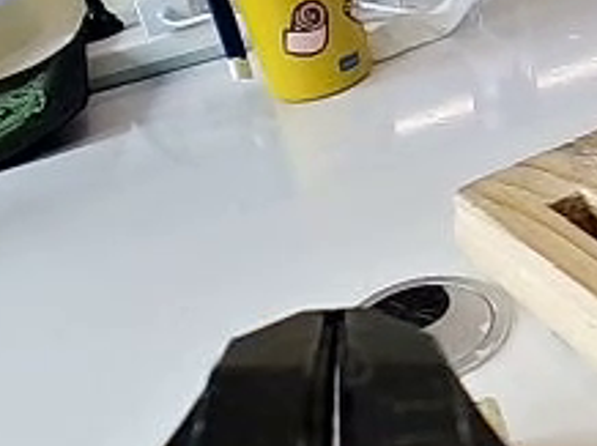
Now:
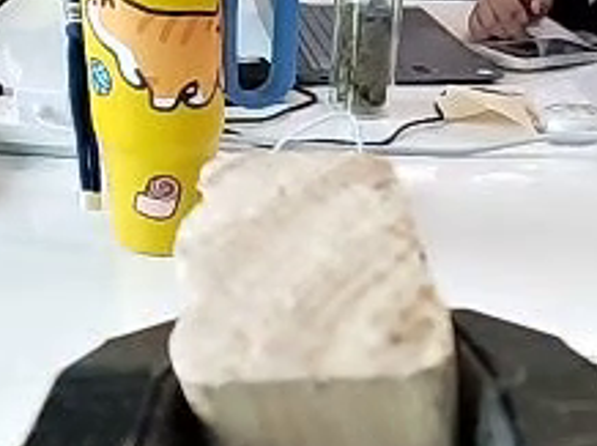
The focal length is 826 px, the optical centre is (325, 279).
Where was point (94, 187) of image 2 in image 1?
[239, 52]
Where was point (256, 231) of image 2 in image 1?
moved
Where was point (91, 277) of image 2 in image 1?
[265, 128]
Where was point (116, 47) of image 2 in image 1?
out of view
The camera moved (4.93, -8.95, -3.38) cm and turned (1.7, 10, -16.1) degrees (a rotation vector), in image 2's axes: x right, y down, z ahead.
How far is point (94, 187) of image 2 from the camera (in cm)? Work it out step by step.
In image 1: (239, 52)
Lens distortion: small
Without the rotation = (239, 52) rotated by (-1.7, -10, 16.1) degrees = (158, 37)
Shift in y = 37 - 187 = -150 px
Pixels from centre = 37 - 279 = -242 px
Depth = (focal length · move down - pixels from centre · move ahead) / shift = (826 · (-8.95) - (-242) · (-3.38)) / (-150) = (-7392.7 - 817.96) / (-150) = -8210.66 / (-150) = 54.7 cm
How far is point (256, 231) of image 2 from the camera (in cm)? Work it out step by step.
In image 1: it moved, so can't triangulate
Depth ≈ 8.9 cm
